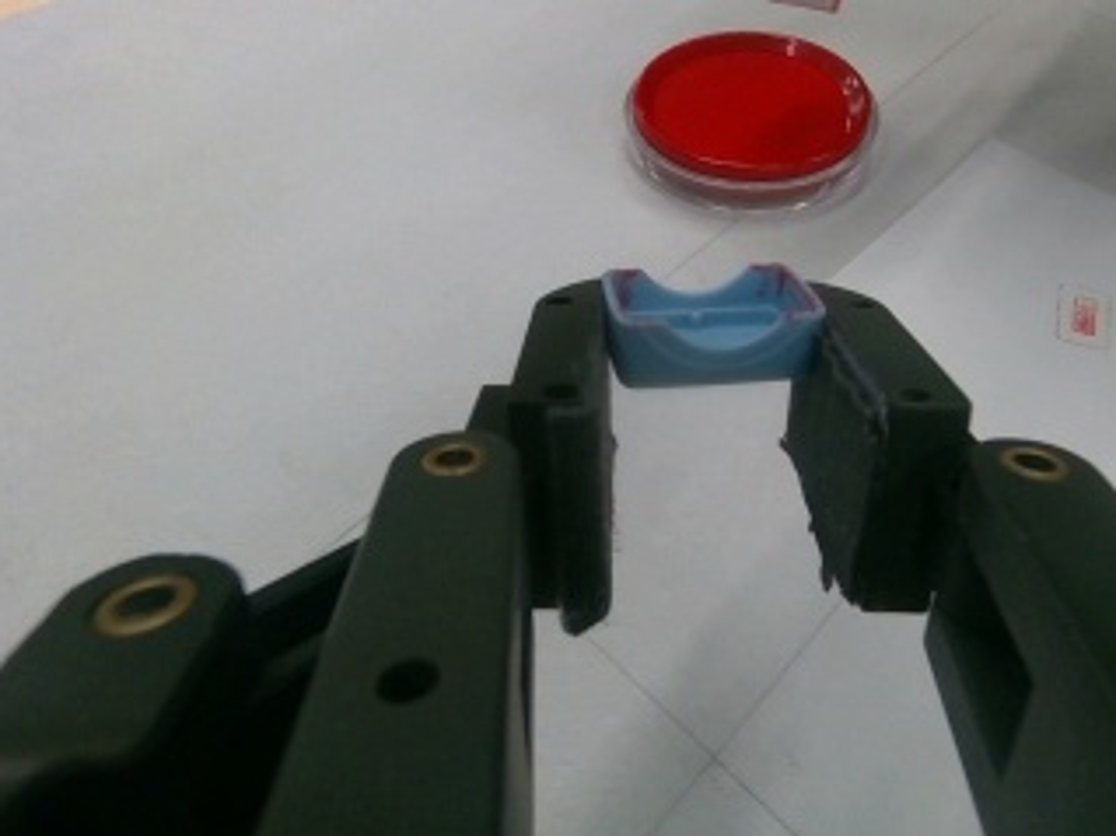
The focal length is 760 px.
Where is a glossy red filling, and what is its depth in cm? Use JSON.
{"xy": [750, 117], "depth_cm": 24.0}
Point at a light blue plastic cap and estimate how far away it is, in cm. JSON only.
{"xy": [708, 334], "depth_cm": 8.2}
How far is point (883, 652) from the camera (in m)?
0.156
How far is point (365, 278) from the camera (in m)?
0.219
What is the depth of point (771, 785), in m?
0.142
